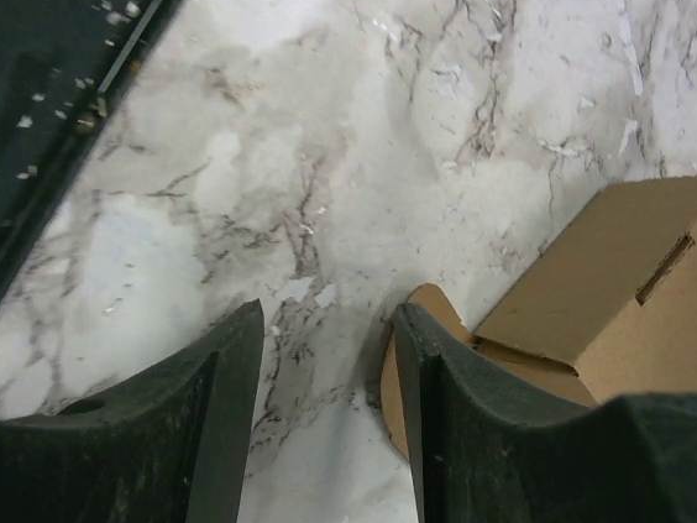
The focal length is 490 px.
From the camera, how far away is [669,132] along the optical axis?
0.220 meters

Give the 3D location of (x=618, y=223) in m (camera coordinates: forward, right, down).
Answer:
(0.177, 0.099, -0.014)

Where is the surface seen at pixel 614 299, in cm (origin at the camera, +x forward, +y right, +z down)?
(14.5, 8.0, 1.2)

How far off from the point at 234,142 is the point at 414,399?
9.5 cm

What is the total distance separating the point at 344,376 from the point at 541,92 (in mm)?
137

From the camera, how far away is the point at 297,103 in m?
0.160

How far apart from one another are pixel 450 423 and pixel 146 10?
14.4 cm

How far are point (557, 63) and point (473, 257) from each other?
9.0 cm

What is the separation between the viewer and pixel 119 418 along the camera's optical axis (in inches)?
2.50

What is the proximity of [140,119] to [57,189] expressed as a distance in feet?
0.102

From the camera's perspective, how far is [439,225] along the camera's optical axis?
0.180 m

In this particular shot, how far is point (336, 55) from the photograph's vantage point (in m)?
0.164

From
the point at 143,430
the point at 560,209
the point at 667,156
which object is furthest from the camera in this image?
the point at 667,156

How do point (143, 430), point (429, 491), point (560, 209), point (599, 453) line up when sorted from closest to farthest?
point (599, 453) → point (143, 430) → point (429, 491) → point (560, 209)

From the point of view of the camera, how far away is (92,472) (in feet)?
0.172

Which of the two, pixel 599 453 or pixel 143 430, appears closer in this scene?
pixel 599 453

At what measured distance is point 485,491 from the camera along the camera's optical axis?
6.2cm

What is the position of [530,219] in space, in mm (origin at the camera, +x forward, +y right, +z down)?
(194, 73, -17)

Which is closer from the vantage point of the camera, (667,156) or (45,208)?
(45,208)

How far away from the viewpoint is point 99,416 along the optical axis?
0.216 feet

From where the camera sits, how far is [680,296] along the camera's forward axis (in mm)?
147

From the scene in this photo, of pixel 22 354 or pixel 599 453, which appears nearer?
pixel 599 453

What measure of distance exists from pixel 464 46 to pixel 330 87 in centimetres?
5.7
